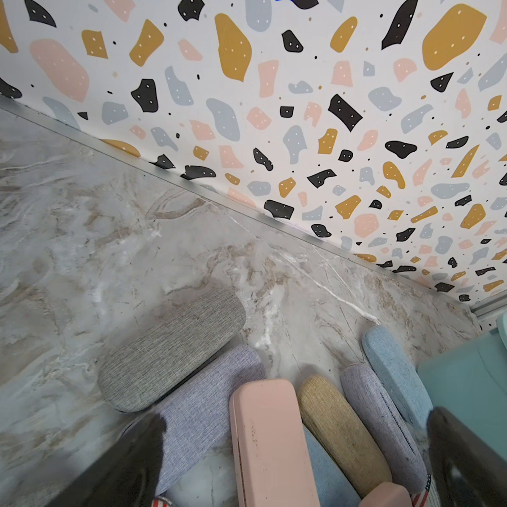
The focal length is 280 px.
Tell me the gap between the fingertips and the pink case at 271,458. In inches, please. 7.9 inches
